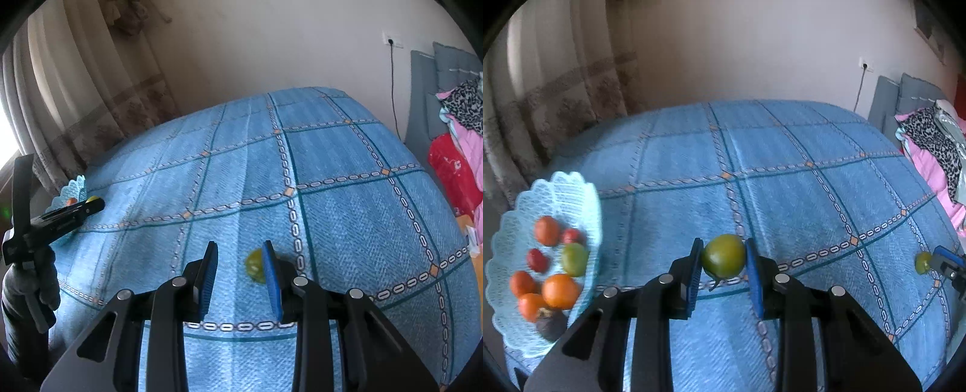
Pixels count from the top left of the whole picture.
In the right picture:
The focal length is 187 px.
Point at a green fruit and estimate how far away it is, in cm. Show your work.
Location: (723, 255)
Endpoints: (717, 236), (731, 279)
Size in pixels = sqrt((731 - 717)^2 + (279 - 236)^2) = 45 px
Physical size ≈ 2.8 cm
Distance = focal length * physical size / size in pixels = 187 * 2.8 / 45 = 11.6 cm
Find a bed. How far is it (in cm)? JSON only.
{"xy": [784, 187], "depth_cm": 22.4}
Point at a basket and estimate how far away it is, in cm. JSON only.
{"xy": [574, 187], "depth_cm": 16.7}
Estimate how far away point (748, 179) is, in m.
0.233
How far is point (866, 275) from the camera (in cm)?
14.1
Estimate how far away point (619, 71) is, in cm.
67.1
